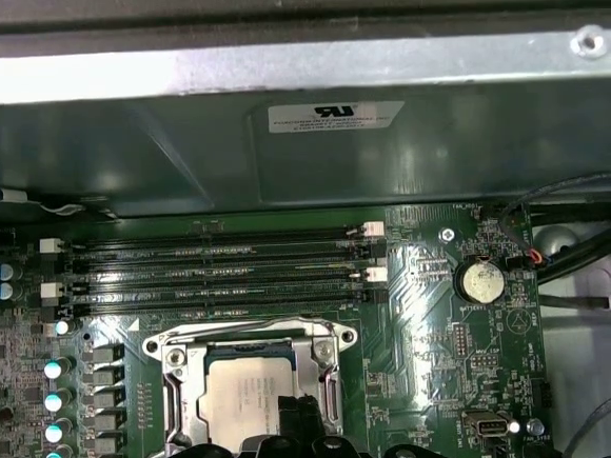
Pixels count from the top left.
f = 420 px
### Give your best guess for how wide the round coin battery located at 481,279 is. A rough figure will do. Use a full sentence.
A gripper closing on the round coin battery located at 481,279 needs an opening of about 1 inch.

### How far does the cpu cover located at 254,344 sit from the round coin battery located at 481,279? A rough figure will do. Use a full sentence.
The direct distance between the round coin battery located at 481,279 and the cpu cover located at 254,344 works out to 4 inches.

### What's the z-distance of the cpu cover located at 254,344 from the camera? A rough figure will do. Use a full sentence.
From where the picture was taken, the cpu cover located at 254,344 is about 8 inches away.

